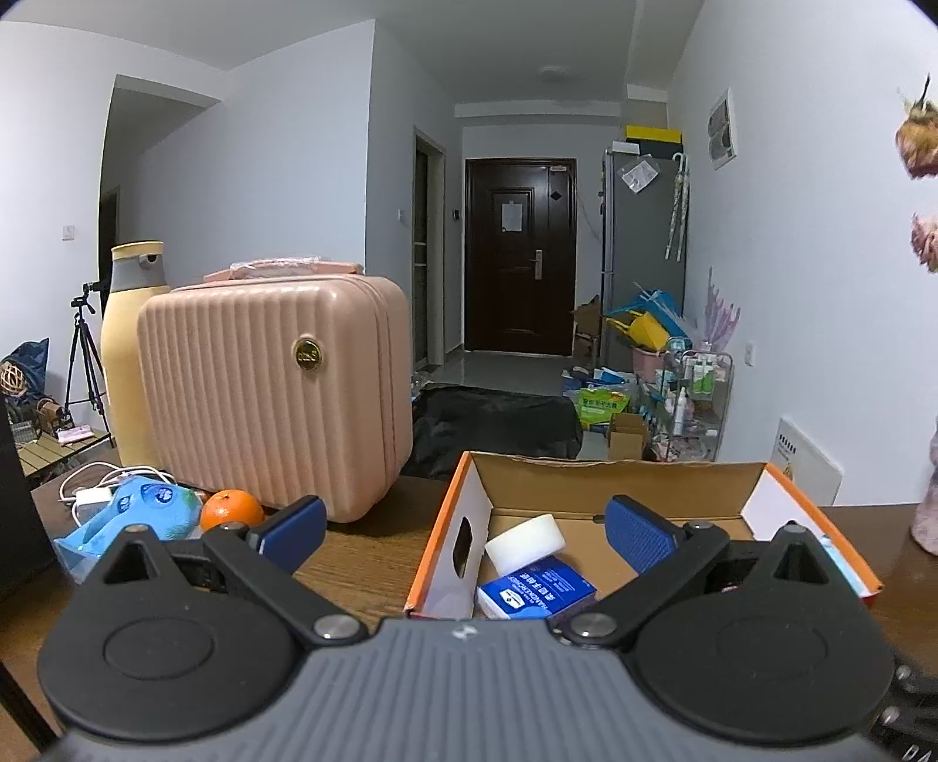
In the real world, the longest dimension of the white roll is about 58 mm.
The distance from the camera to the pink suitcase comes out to 366 mm.
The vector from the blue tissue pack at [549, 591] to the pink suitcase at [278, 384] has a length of 283 mm.
